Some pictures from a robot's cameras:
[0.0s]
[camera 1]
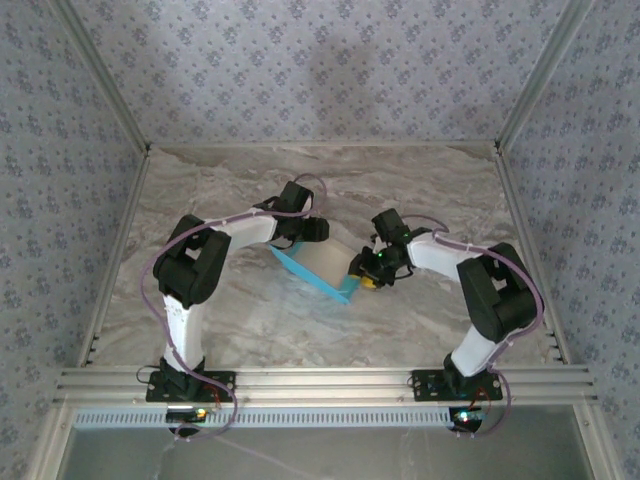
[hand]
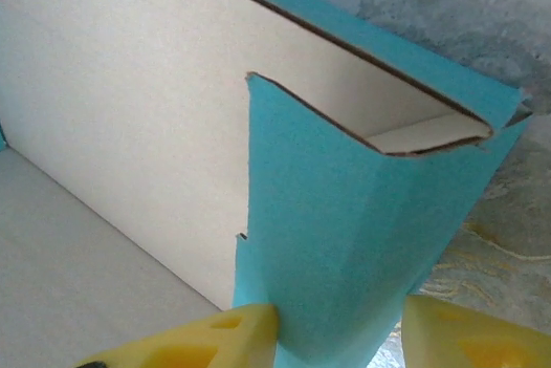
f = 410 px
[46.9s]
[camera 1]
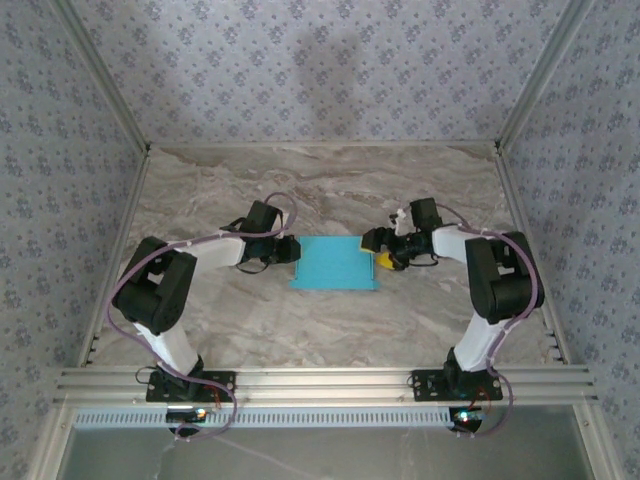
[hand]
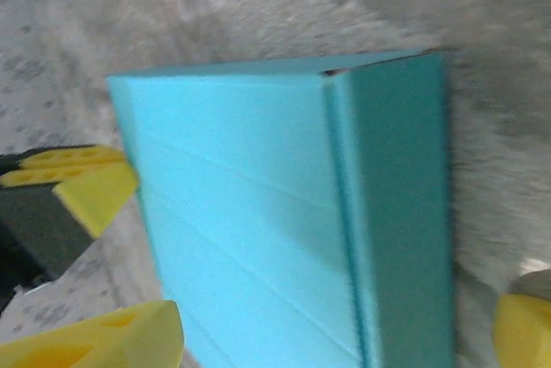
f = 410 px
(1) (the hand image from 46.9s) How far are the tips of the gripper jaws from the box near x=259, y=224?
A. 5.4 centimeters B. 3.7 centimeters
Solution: B
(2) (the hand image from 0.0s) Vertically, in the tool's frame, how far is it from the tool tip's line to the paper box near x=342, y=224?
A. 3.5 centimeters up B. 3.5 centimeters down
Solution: A
